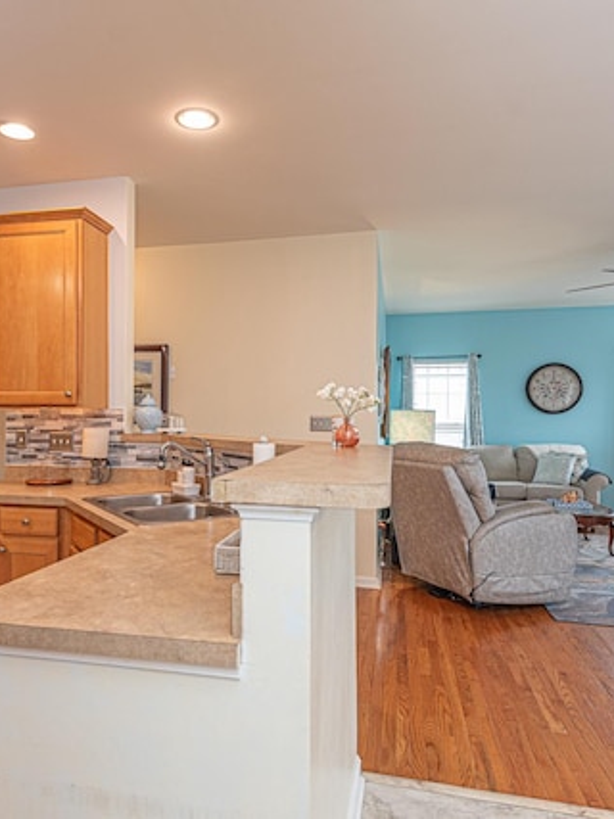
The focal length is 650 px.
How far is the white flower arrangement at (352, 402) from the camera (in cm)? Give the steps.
Opposite edges: (318, 397), (378, 397)
Actual size ≈ 21.4 cm
Size in the image = 378 − 318 = 60 px
Distance = focal length × actual size / size in the image = 650 × 21.4 / 60 = 231.8 cm
